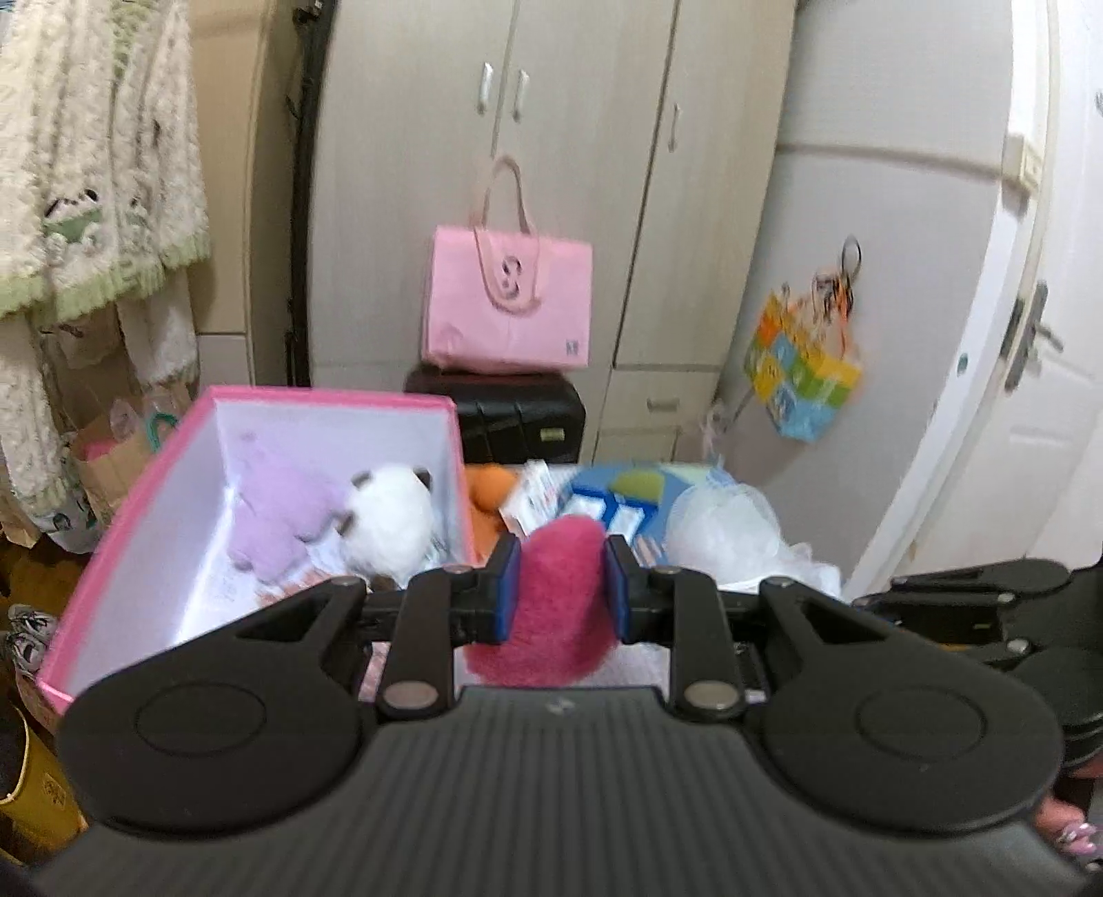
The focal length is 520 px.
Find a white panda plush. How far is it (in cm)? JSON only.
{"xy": [385, 528], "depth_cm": 34.2}
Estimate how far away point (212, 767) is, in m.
0.04
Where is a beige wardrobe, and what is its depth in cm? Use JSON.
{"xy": [638, 113], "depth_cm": 97.5}
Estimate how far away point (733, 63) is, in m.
0.96
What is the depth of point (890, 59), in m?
0.72
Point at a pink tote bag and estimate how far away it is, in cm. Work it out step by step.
Pixel: (507, 303)
Edge pixels: (431, 261), (592, 268)
Size in the image = sqrt((592 - 431)^2 + (268 - 261)^2) = 161 px
Actual size ≈ 32.3 cm
Depth = focal length * actual size / size in the image = 520 * 32.3 / 161 = 104.3 cm
